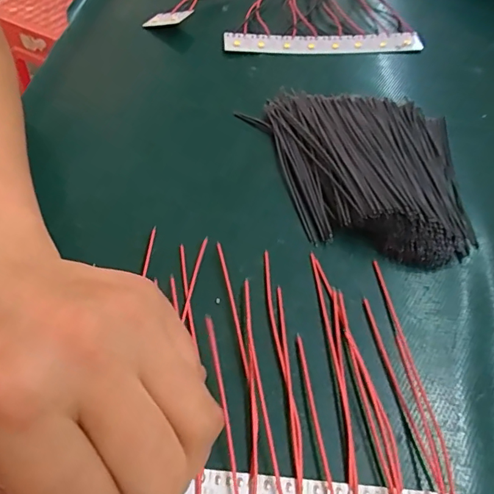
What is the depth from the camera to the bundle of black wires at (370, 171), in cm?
27.6
